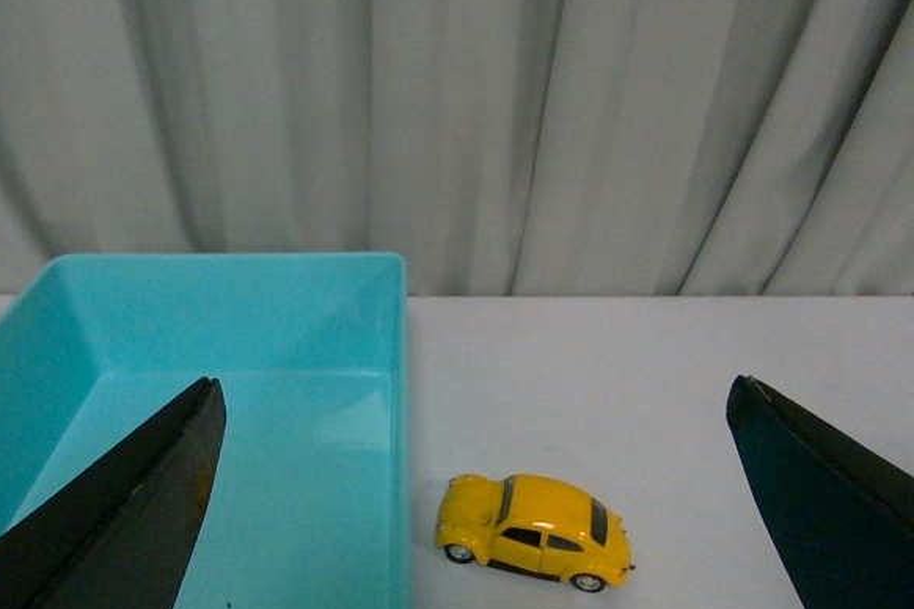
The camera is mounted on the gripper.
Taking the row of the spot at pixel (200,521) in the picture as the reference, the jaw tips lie above it.
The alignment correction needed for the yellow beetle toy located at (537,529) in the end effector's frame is 6 centimeters right and 22 centimeters down.
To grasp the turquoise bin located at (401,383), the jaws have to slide left.
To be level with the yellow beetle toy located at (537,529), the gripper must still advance 13 centimeters.
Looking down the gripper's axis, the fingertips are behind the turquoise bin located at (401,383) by 17 centimeters.
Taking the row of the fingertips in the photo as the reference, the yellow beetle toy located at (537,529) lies below it.
